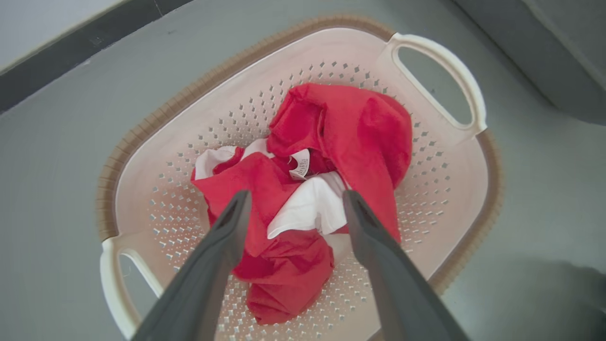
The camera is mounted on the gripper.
Is the clothing at (340, 128) in front of the small white tag at (299, 166), as seen from the camera? Return JSON. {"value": true}
Is the surface at (201, 37) in front of the cream-white perforated plastic basket at (441, 190), as seen from the camera? Return JSON. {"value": false}
Is the surface at (168, 97) in front of the surface at (393, 37), as seen from the camera? Return JSON. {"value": false}
Is the surface at (289, 55) in front of the surface at (534, 288), as seen from the camera? Return JSON. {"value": true}
what is distance of the surface at (377, 114) to the camera
Report lengths in cm. Return JSON. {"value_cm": 24.1}
